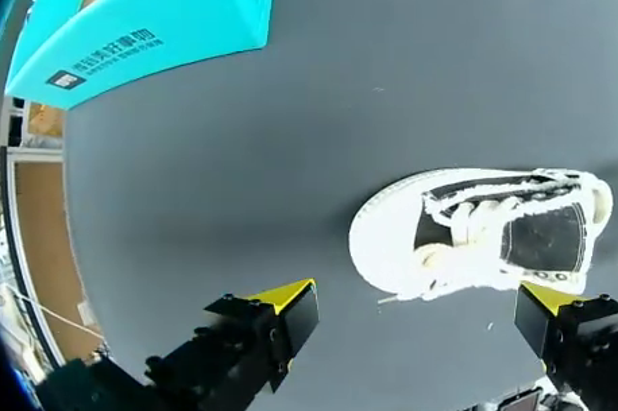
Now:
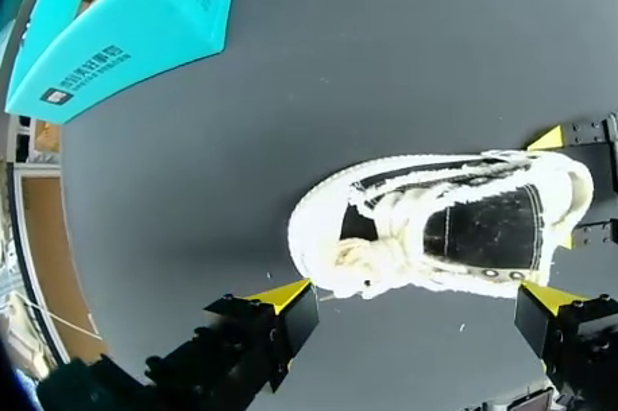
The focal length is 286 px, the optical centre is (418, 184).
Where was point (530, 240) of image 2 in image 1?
[575, 246]
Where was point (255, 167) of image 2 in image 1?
[302, 172]
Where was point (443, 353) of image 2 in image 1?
[471, 350]
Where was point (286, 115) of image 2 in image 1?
[337, 120]
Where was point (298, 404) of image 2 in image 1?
[327, 407]
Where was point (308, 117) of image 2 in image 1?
[360, 125]
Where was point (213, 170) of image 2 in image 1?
[253, 172]
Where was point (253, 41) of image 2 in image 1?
[299, 39]
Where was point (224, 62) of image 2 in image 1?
[266, 58]
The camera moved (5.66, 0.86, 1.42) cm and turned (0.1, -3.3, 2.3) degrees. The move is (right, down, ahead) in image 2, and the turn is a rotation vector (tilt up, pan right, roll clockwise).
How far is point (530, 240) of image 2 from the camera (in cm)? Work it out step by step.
Match in image 1: (575, 246)
Lens distortion: too large to triangulate
Depth by eye ~ 16.2 cm
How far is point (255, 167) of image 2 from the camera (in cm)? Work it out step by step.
Match in image 1: (302, 172)
Lens distortion: too large to triangulate
Depth by eye ~ 22.2 cm
